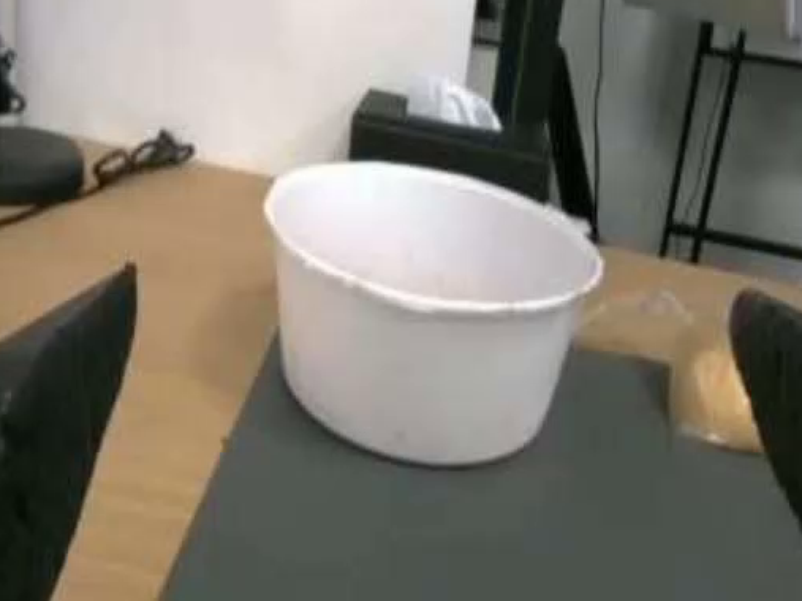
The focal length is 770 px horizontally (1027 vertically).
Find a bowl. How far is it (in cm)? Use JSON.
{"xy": [429, 315], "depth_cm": 42.2}
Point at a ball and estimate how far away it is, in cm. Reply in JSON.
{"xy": [715, 394], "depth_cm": 53.5}
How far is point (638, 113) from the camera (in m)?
2.890
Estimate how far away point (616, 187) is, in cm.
297.8
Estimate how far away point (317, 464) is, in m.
0.465
